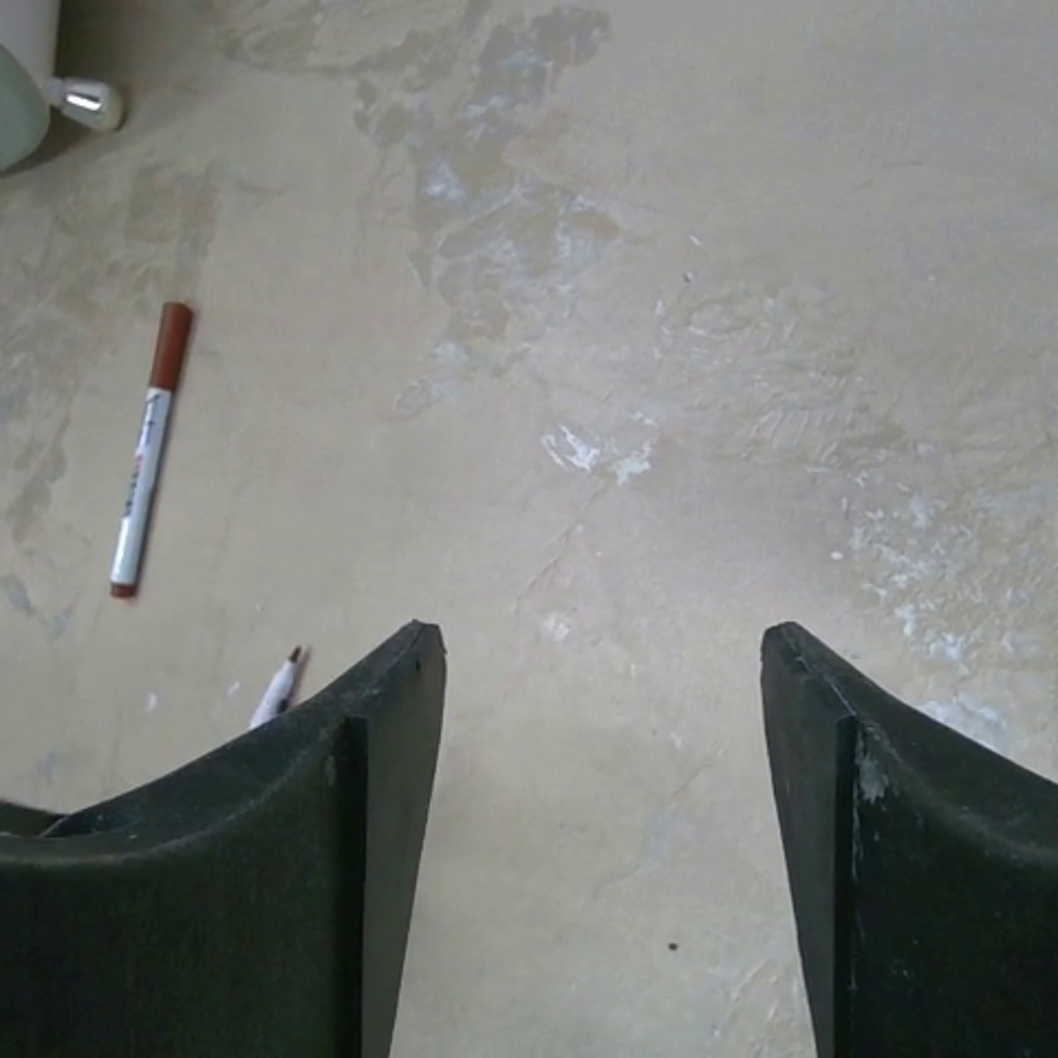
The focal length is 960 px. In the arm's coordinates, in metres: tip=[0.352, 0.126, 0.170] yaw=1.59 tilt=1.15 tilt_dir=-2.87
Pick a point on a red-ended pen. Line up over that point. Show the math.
Red-ended pen: pixel (175, 329)
Spot straight below the gripper: (862, 679)
Offset right in the picture ~ -0.310 m
Offset up in the picture ~ 0.170 m
Picture right, in the arm's axes = (cos(yaw), sin(yaw)) = (cos(1.59), sin(1.59)) = (-0.019, 1.000)
Picture up, in the arm's axes = (-sin(yaw), cos(yaw)) = (-1.000, -0.019)
Move = offset right * picture right + offset up * picture up = -0.310 * (-0.019, 1.000) + 0.170 * (-1.000, -0.019) = (-0.164, -0.313) m
New position = tip + move = (0.352, 0.126) + (-0.164, -0.313) = (0.188, -0.187) m
Distance to move = sqrt((-0.164)**2 + (-0.313)**2) = 0.353 m
Lined up already (within 0.02 m)? 0.353 >= 0.02, so no
